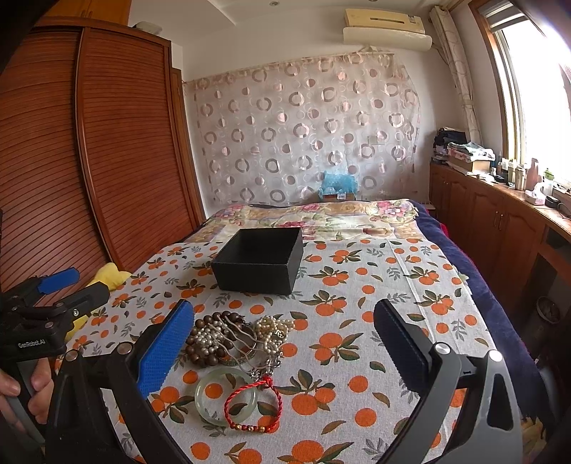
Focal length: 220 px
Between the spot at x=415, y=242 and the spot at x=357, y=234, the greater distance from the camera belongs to the spot at x=357, y=234.
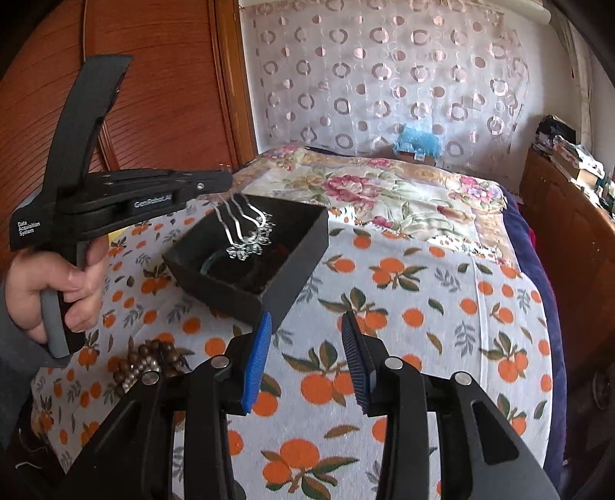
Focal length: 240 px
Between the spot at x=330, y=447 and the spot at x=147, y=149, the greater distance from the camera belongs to the spot at x=147, y=149.
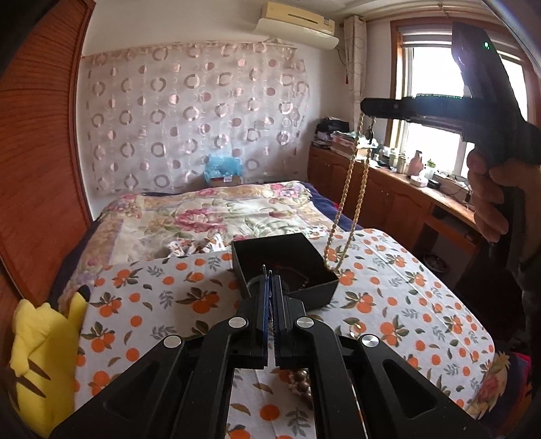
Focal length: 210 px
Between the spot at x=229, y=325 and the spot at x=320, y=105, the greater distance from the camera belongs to the spot at x=320, y=105.
